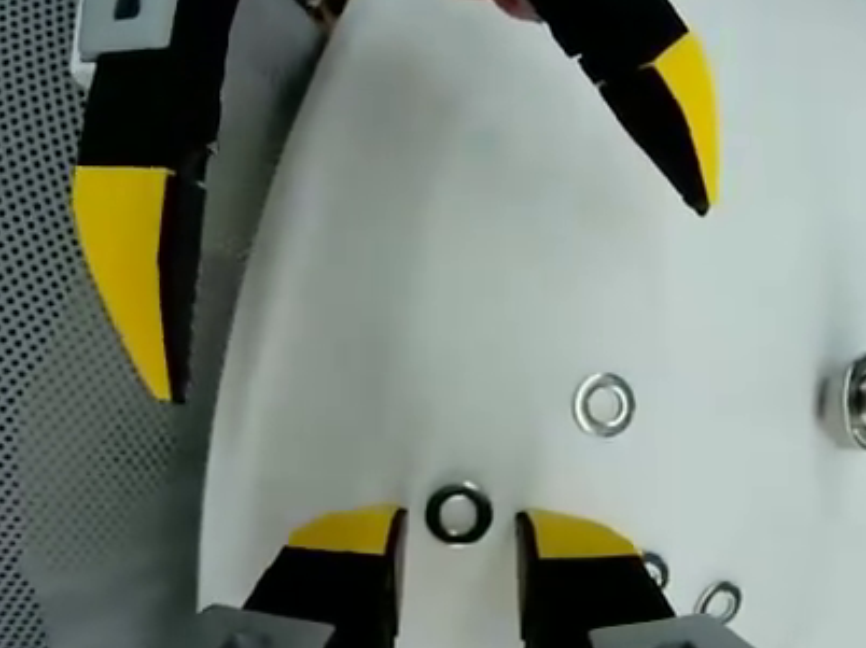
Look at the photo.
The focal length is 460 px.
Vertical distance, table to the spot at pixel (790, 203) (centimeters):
0
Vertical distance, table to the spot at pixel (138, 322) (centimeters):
7
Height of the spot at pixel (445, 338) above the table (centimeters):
0
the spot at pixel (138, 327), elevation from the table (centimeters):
7
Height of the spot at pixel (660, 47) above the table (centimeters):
6
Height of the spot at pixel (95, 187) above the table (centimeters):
8
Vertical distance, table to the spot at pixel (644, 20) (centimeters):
7
